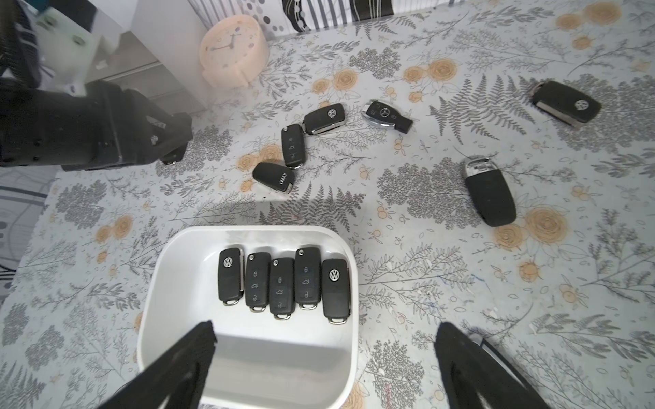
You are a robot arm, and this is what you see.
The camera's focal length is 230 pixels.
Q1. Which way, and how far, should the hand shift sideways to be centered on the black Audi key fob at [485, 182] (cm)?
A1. Roughly 19.0 cm to the right for the black Audi key fob at [485, 182].

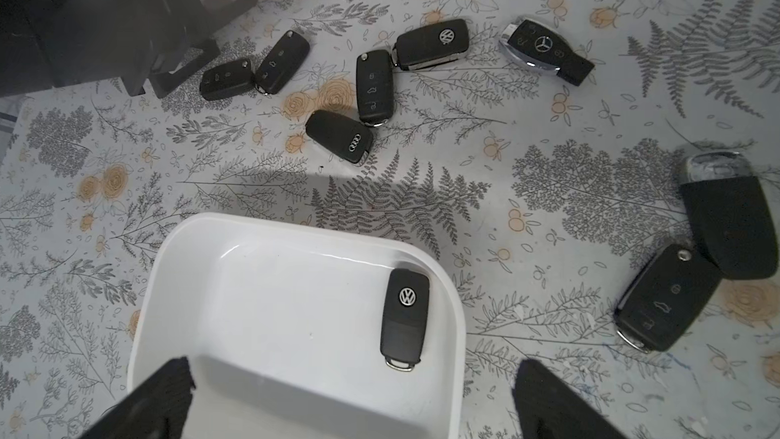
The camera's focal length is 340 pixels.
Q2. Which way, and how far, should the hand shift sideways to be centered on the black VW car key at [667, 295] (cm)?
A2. Roughly 20.3 cm to the right for the black VW car key at [667, 295].

